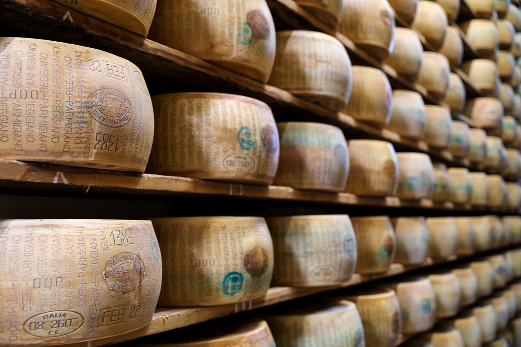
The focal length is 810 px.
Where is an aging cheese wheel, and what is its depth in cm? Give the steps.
Pixel: (214, 137)
Edges: (155, 129), (278, 146)
Apparent span = √((278 − 155)² + (146 − 129)²) = 124 px
Real span ≈ 38.0 cm
Depth = focal length × real span / apparent span = 810 × 38.0 / 124 = 248.2 cm
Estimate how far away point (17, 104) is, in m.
1.92
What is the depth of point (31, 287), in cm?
190.3
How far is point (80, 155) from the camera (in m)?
2.00
